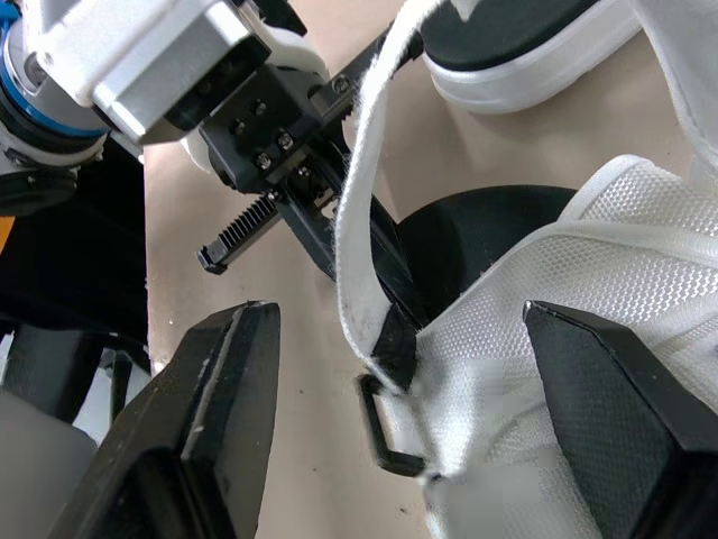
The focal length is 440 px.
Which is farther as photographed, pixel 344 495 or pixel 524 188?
pixel 344 495

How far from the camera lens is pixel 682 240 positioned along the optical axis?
96mm

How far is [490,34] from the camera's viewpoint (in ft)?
0.53

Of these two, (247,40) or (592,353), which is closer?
(592,353)

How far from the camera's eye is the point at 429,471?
11.0 cm

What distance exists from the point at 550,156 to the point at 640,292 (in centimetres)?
8.7

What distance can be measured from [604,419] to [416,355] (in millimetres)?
56

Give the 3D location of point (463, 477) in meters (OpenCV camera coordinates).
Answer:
(0.025, 0.049, 0.104)

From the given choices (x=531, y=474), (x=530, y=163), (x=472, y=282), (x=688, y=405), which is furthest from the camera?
(x=530, y=163)

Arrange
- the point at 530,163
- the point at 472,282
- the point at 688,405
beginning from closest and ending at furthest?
the point at 688,405 < the point at 472,282 < the point at 530,163

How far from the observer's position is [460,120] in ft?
0.65

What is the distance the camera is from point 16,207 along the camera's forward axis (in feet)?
0.87

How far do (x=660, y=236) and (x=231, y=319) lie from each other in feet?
0.31

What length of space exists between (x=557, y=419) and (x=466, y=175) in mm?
123

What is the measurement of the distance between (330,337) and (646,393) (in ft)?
0.51

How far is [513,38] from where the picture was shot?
0.16 metres

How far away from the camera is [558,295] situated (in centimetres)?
11.2

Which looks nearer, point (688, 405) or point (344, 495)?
point (688, 405)

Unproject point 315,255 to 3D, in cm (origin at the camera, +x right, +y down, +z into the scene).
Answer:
(-1.5, -0.6, 15.4)

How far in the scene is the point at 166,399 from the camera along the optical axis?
0.199ft

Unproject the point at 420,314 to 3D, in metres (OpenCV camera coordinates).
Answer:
(0.019, 0.013, 0.137)

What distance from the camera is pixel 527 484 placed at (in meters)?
0.10

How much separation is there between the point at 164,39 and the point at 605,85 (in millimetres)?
157
